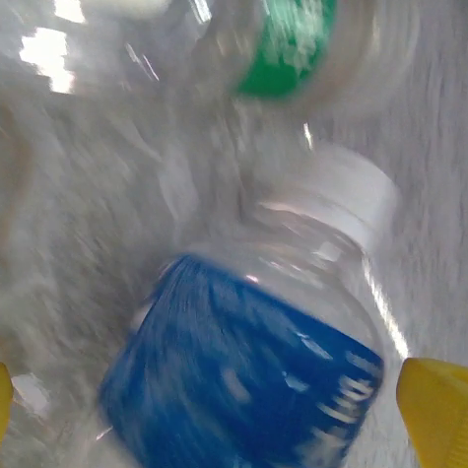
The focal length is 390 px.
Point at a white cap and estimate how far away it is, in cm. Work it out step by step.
Position in the image: (339, 189)
Endpoints: (321, 222), (353, 152)
Span in the image = sqrt((353 - 321)**2 + (222 - 152)**2) = 77 px
Actual span ~ 2.9 cm
Distance = focal length * actual span / span in the image = 390 * 2.9 / 77 = 14.7 cm
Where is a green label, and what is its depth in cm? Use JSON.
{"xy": [300, 25], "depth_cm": 9.1}
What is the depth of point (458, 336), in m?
0.165
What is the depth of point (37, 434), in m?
0.129
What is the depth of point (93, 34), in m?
0.120
